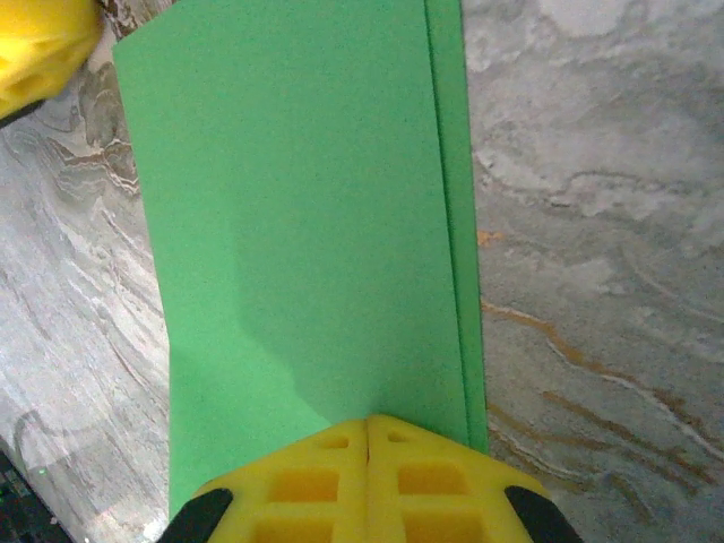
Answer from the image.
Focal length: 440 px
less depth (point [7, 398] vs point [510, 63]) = point [510, 63]
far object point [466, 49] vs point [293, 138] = point [293, 138]
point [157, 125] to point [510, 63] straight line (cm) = 9.3
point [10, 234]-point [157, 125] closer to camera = point [157, 125]
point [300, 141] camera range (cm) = 8.7
